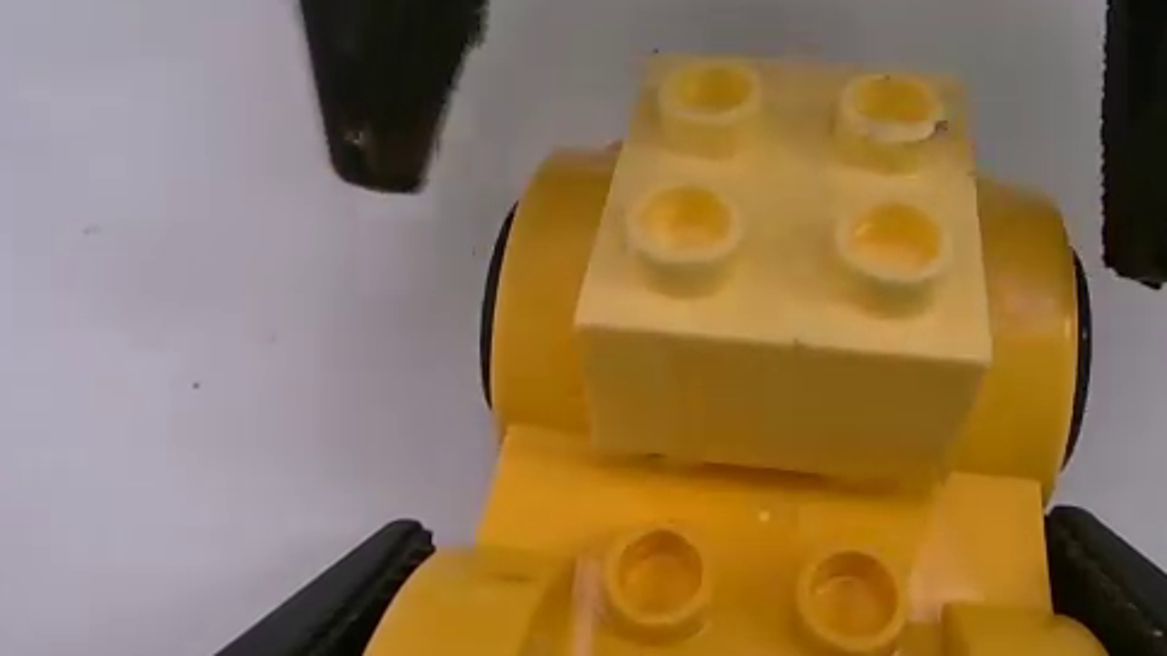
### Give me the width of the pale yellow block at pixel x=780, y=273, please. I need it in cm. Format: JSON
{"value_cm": 3.1}

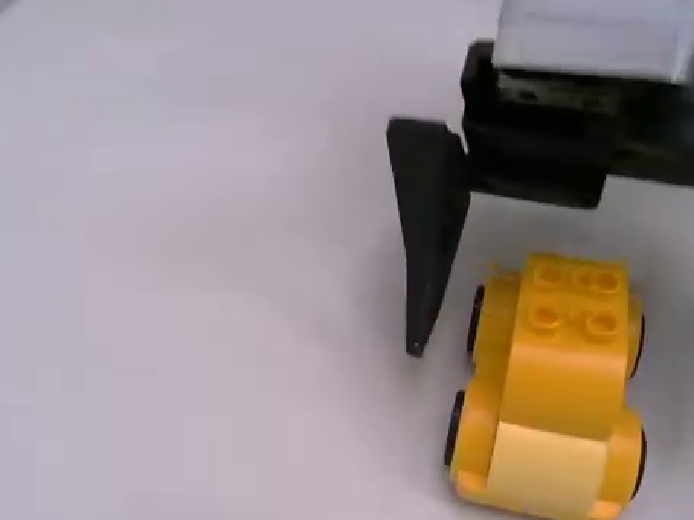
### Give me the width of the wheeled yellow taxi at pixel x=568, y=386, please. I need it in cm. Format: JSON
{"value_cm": 4.9}

